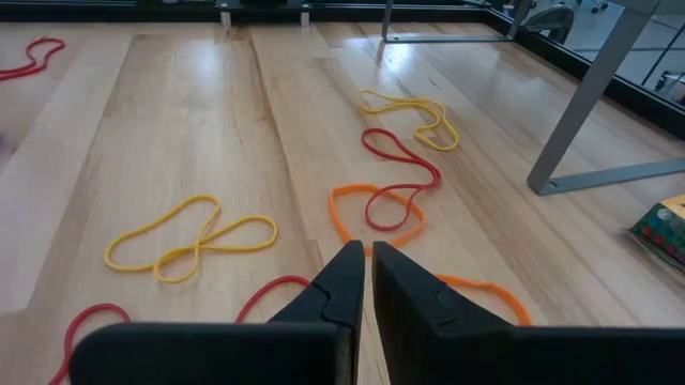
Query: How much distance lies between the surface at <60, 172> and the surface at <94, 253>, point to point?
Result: Around 3.3 inches.
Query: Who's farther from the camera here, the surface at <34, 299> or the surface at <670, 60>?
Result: The surface at <670, 60>.
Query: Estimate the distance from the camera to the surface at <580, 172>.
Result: Around 11.1 inches.
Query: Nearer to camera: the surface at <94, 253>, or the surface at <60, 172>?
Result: The surface at <94, 253>.
